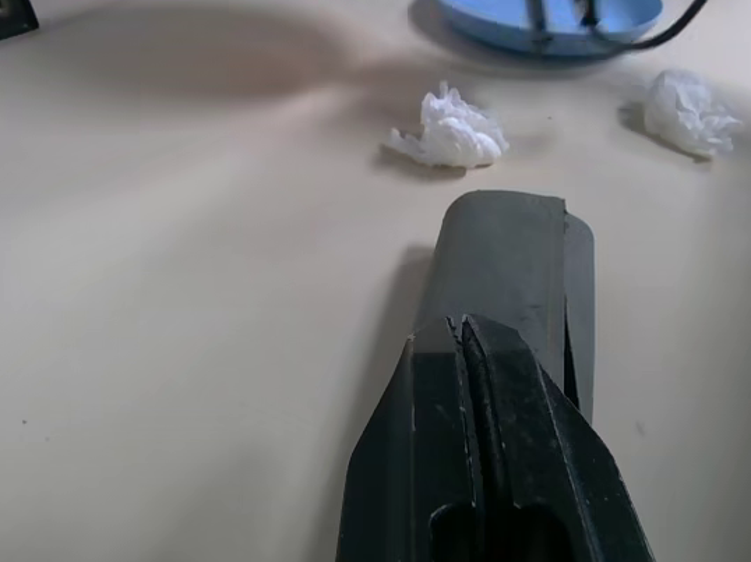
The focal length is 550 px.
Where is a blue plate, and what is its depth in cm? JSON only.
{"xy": [493, 21], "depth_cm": 39.9}
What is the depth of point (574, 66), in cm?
40.8
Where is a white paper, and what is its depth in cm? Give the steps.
Position in the image: (458, 138)
Edges: (430, 164), (474, 107)
Size in the image = √((474 - 430)² + (164 - 107)²) = 72 px
True size ≈ 4.1 cm
Depth = focal length · true size / size in the image = 550 · 4.1 / 72 = 31.3 cm
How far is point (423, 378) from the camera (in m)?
0.07
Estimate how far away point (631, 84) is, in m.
0.39
